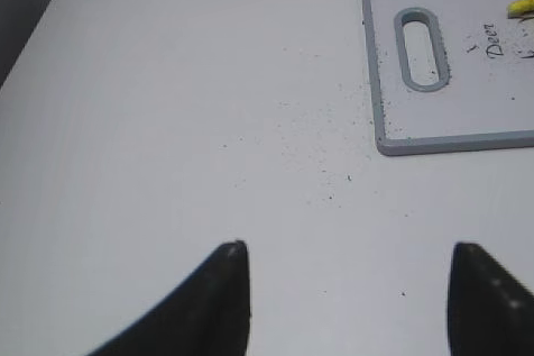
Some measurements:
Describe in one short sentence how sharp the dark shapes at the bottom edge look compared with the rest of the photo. The dark shapes at the bottom are blurrier than the rest of the photo.
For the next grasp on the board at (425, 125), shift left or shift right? right
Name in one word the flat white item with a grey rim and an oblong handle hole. board
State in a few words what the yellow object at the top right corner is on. on the grey-rimmed white board
